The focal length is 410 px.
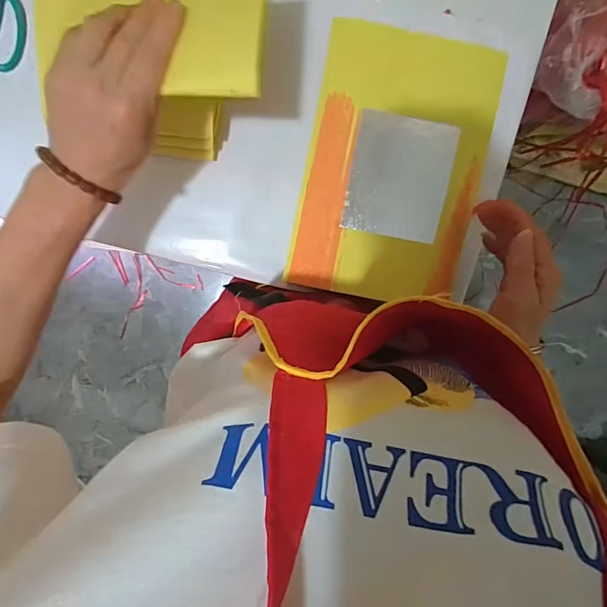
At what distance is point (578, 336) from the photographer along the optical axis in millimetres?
1475

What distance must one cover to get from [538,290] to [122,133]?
322 millimetres

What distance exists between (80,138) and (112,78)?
0.042 metres

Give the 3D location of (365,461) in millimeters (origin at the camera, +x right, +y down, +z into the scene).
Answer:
(26, 66, 172)

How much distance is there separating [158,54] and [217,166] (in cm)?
16.0

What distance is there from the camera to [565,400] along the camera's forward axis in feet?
4.975

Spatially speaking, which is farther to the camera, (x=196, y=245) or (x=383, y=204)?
(x=196, y=245)

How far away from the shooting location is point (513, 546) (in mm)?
160

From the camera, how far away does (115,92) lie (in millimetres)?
246

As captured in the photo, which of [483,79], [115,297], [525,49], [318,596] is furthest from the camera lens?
[115,297]

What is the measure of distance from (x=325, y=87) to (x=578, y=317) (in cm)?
144.9

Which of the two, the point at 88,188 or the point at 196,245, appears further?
the point at 196,245

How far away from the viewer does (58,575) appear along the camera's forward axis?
0.136 m

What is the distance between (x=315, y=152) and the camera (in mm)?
369

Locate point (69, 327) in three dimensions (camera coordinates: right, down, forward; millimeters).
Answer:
(-784, 81, 1322)

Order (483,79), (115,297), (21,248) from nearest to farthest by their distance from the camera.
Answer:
(21,248)
(483,79)
(115,297)

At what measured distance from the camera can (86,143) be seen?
0.255 metres

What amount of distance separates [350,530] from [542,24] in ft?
1.648

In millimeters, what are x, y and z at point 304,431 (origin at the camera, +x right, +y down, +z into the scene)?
(0, 53, 171)

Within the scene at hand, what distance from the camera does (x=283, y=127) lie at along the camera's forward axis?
1.355 feet

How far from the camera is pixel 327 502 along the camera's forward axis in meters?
0.162

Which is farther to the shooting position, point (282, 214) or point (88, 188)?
point (282, 214)

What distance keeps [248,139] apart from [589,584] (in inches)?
16.08
